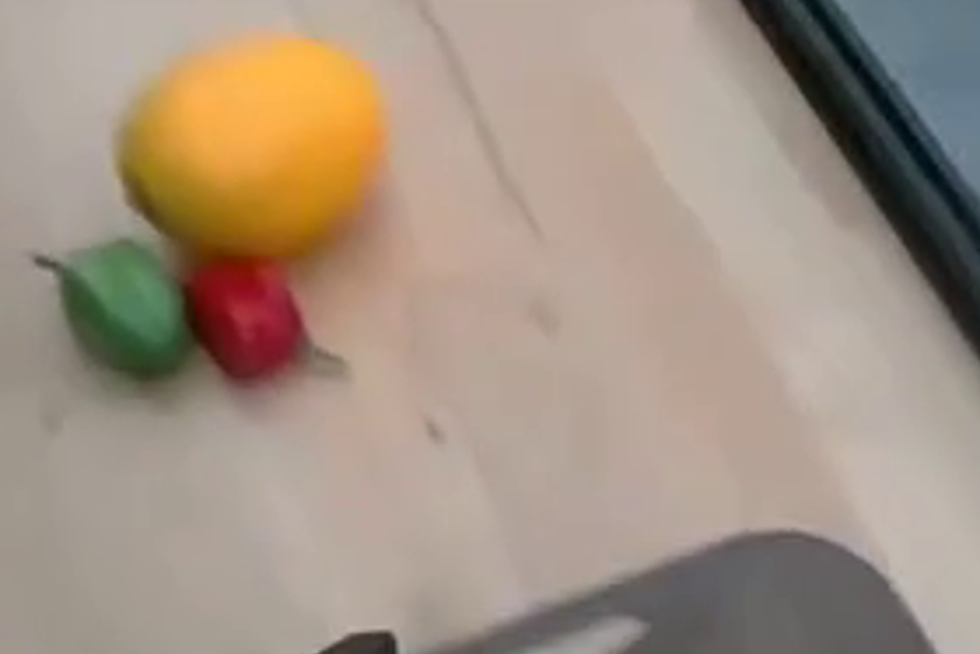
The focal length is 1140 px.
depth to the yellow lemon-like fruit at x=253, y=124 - 29.8 centimetres
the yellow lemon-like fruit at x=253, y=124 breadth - 7.0 centimetres
